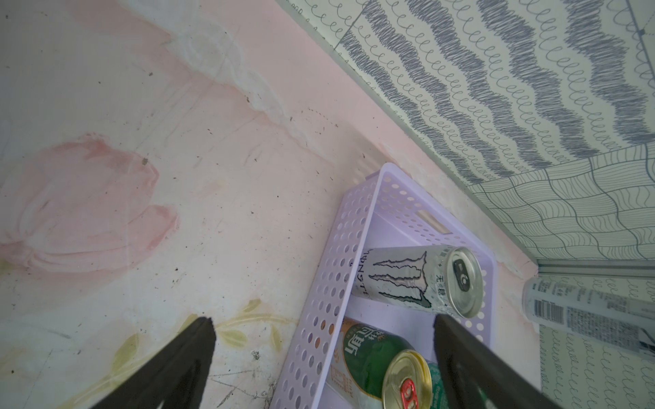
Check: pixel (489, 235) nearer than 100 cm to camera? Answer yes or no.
yes
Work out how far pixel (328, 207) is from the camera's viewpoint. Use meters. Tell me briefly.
The camera sees pixel (328, 207) at a depth of 0.311 m.
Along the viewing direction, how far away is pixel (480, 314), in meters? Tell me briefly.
The estimated depth of pixel (480, 314) from the camera is 0.333 m.
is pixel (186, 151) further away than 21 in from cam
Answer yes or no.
no
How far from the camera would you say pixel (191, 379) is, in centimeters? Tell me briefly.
Measured from the camera, pixel (191, 379) is 8.2 cm away.
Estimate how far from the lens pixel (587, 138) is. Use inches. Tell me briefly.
Relative to the camera, pixel (587, 138) sits at a depth of 14.2 in.
